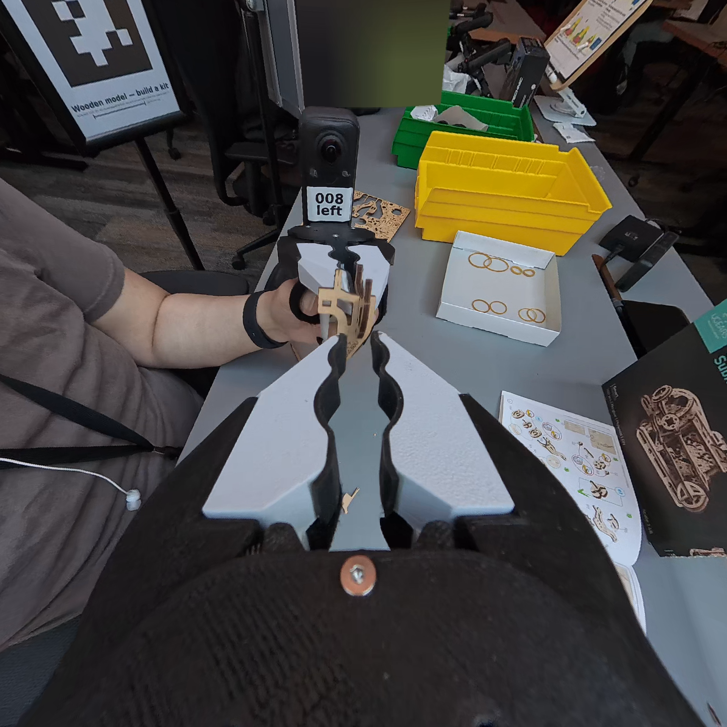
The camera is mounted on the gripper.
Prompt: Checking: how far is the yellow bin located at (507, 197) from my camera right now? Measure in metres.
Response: 0.477 metres from the camera.

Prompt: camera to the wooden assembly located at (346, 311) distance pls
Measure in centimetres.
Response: 15.9 centimetres or so.

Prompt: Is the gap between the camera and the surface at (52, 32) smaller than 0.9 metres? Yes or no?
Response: yes

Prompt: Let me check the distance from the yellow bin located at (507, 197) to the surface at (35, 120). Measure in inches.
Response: Close to 114.6 inches.

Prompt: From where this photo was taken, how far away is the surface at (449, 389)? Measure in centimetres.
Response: Its depth is about 9.8 centimetres.

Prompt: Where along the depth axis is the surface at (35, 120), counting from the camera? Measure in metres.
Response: 1.872 metres, roughly.

